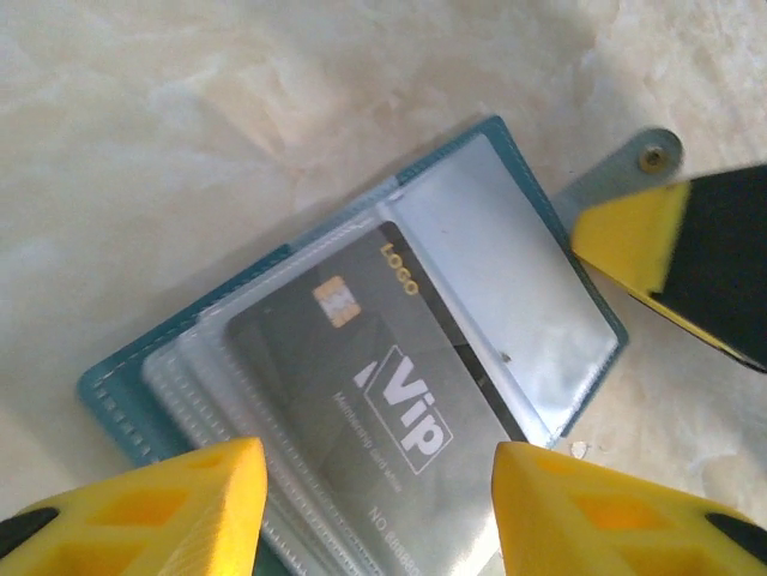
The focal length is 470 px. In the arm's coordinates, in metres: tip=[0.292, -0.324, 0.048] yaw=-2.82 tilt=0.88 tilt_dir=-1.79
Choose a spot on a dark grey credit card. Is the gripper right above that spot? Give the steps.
Dark grey credit card: at (372, 384)
Spot straight below the gripper: (333, 457)
Gap right in the image ~ 0.010 m
Gap up in the image ~ 0.017 m
Image right, in the arm's axes = (cos(yaw), sin(yaw)) = (cos(-2.82), sin(-2.82)) = (-0.949, -0.316)
Image up, in the arm's axes = (-sin(yaw), cos(yaw)) = (0.316, -0.949)
Move = gap right * image right + gap up * image up = 0.010 * (-0.949, -0.316) + 0.017 * (0.316, -0.949) = (-0.004, -0.019) m
Target = tip + move = (0.292, -0.324) + (-0.004, -0.019) = (0.288, -0.343) m
Distance to move = sqrt((-0.004)**2 + (-0.019)**2) = 0.019 m
Lined up (within 0.02 m)? 0.019 < 0.02, so yes
